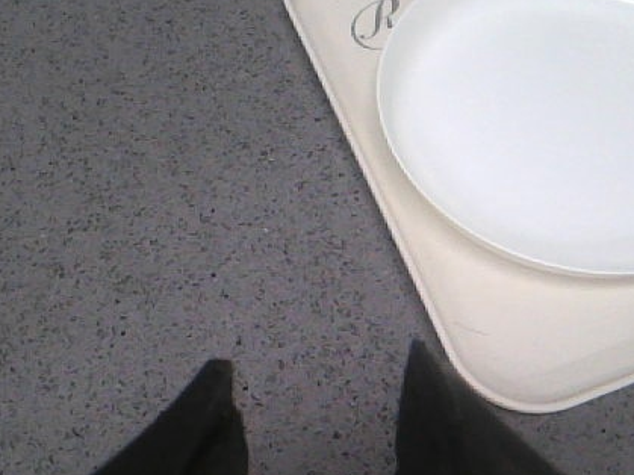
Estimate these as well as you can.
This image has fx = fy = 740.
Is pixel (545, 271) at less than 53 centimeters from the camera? yep
